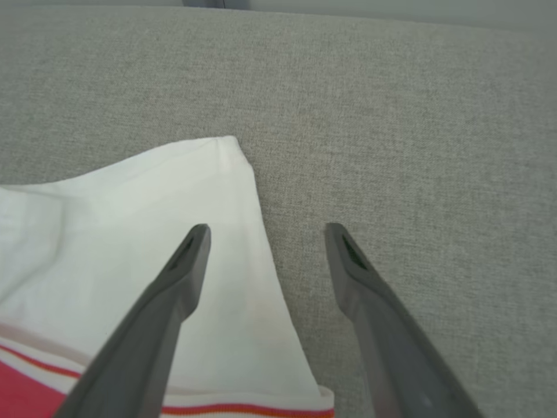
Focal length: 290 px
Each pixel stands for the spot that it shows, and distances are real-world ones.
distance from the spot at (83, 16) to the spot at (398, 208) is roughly 238 millimeters
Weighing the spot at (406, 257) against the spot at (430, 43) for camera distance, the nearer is the spot at (406, 257).
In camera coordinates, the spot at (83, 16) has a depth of 184 millimeters.
